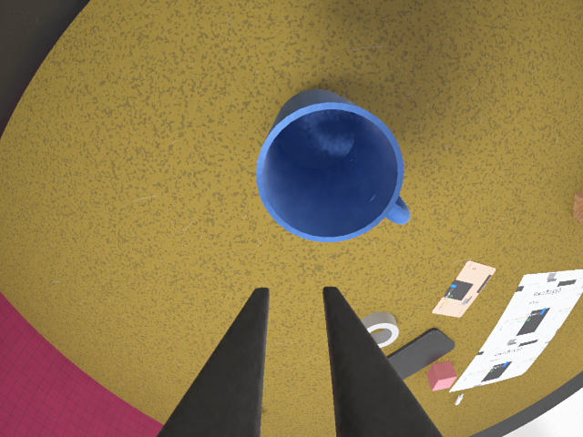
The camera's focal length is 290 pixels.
<question>Which is farther out, the card at (464, 289) or the mug at (330, 169)?</question>
<answer>The card lies farther out.</answer>
<question>Find how much deeper the block at (441, 375) is than the point at (128, 220) in this image. No need to be exact.</question>
<answer>My estimate is 9 centimetres.</answer>
<question>What distance is there between the mug at (330, 169) and the card at (464, 289)? No need to be exact.</question>
<answer>Estimated: 24 centimetres.</answer>
<question>Note to self: check how much farther the phone at (421, 352) is from the camera than the point at (332, 269). No need to be exact.</question>
<answer>6 centimetres farther.</answer>
<question>Tell me the distance from the viewpoint to the point at (230, 13). No need to be exact.</question>
<answer>Its depth is about 19 centimetres.</answer>
<question>From the camera, how far is the point at (368, 277)? No need to be exact.</question>
<answer>Roughly 31 centimetres.</answer>
<question>depth check: the point at (0, 378) beyond the point at (75, 369)? True or false?</question>
<answer>false</answer>
<question>Compute the depth of the point at (93, 174) in camera coordinates. No need to be exact.</question>
<answer>I'd estimate 25 centimetres.</answer>
